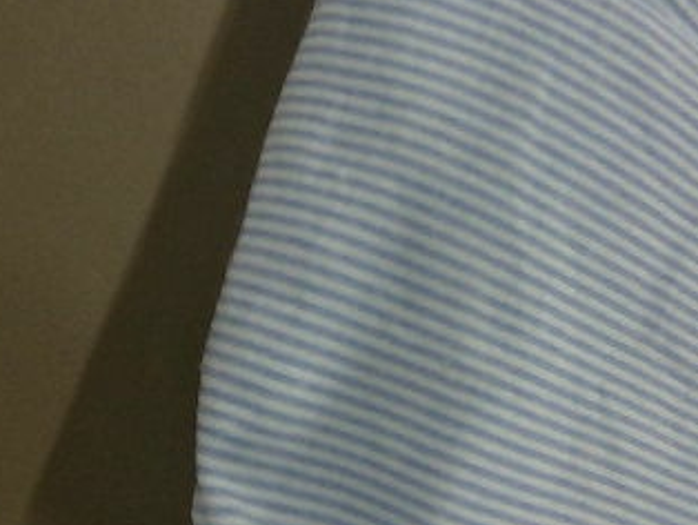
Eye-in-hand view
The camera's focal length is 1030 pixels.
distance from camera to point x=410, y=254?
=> roughly 15.0 cm
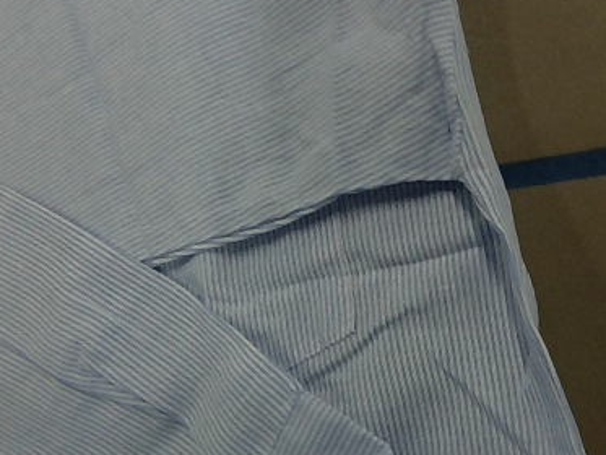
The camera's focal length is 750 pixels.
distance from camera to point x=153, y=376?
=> roughly 31.7 cm
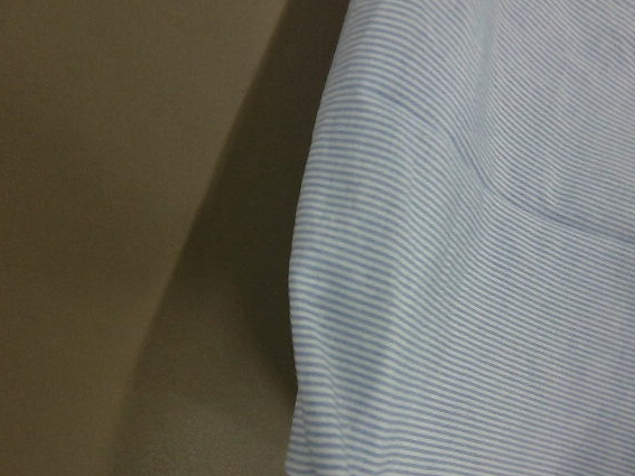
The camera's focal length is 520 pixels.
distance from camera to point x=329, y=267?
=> roughly 17.6 cm
